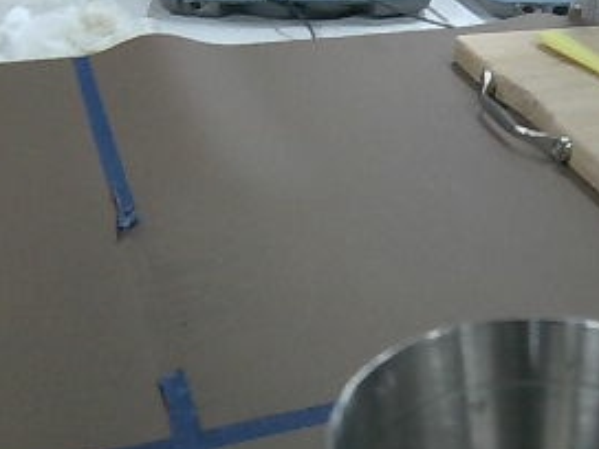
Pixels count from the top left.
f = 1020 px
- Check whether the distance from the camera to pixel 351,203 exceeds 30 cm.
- Yes.
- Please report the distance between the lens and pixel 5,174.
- It's roughly 54.2 cm from the lens.
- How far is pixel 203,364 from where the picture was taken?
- About 39.5 cm.
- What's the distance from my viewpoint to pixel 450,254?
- The camera is 46.5 cm from pixel 450,254.
